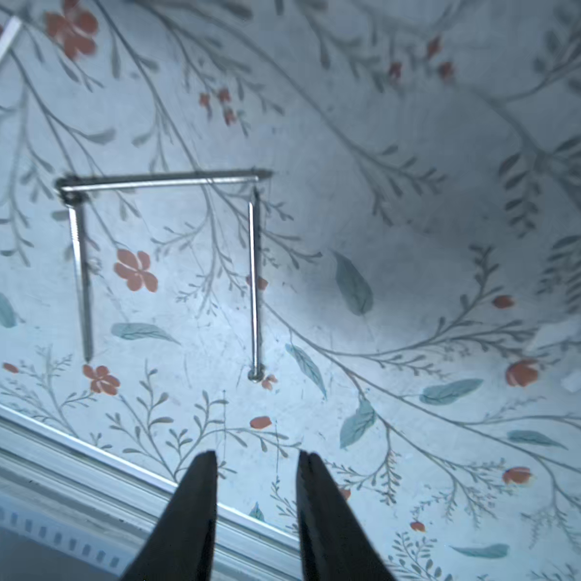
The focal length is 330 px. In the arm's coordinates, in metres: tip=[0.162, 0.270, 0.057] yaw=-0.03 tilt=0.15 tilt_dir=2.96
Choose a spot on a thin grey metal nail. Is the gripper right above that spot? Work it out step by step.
Thin grey metal nail: at (256, 374)
Where the gripper would land: (280, 358)
Error right in the image ≈ -0.010 m
Error up in the image ≈ -0.007 m
Image right, in the arm's axes = (cos(yaw), sin(yaw)) = (cos(-0.03), sin(-0.03)) = (1.000, -0.030)
Image up, in the arm's axes = (-sin(yaw), cos(yaw)) = (0.030, 1.000)
Move = error right × image right + error up × image up = -0.010 × (1.000, -0.030) + (-0.007) × (0.030, 1.000) = (-0.010, -0.007) m
Target = tip + move = (0.162, 0.270) + (-0.010, -0.007) = (0.152, 0.263) m
Length of the move = √((-0.010)² + (-0.007)²) = 0.012 m
Lined up (within 0.02 m)? 0.012 < 0.02, so yes
